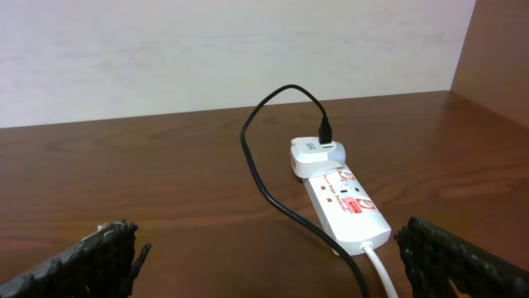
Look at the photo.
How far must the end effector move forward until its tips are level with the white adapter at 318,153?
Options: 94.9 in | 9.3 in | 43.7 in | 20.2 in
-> 9.3 in
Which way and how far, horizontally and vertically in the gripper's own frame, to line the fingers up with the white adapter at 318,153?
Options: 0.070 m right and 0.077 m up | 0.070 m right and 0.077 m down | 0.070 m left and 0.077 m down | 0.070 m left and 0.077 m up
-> 0.070 m right and 0.077 m down
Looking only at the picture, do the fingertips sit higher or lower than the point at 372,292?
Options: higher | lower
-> higher
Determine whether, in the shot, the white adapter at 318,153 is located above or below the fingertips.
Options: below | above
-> above
